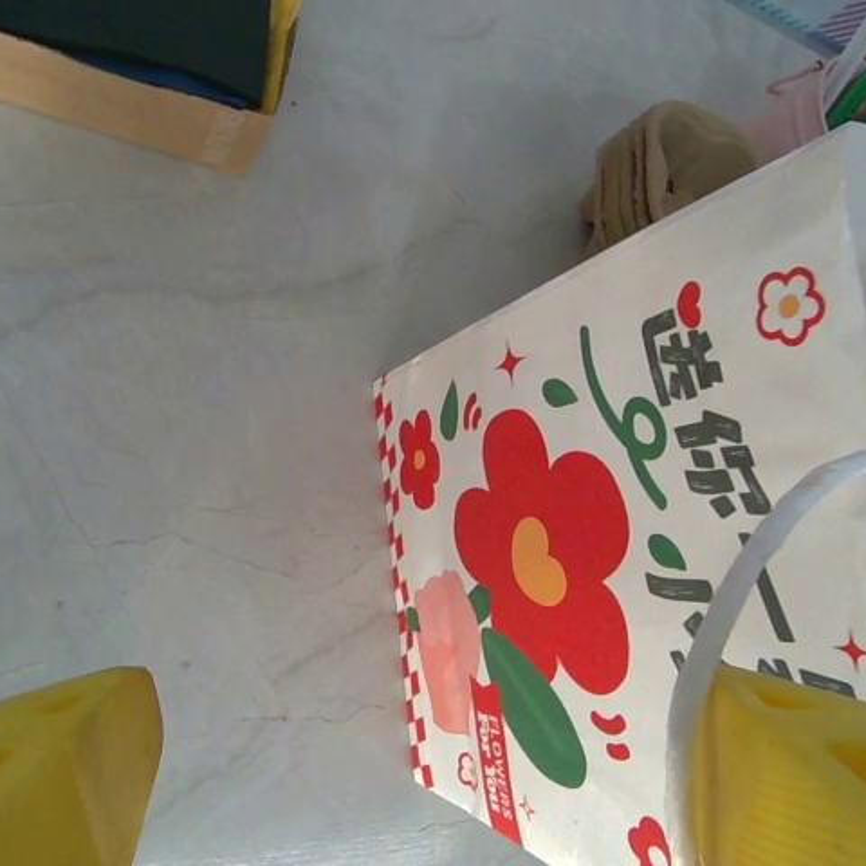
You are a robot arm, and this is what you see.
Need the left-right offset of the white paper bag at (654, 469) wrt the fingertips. Best guess: 70 millimeters right.
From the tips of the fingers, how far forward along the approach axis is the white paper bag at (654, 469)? 111 millimeters or so.
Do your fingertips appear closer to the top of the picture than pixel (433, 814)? Yes.
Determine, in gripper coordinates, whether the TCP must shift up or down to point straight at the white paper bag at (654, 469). Move the gripper down.
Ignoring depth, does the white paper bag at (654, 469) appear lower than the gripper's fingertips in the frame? No.
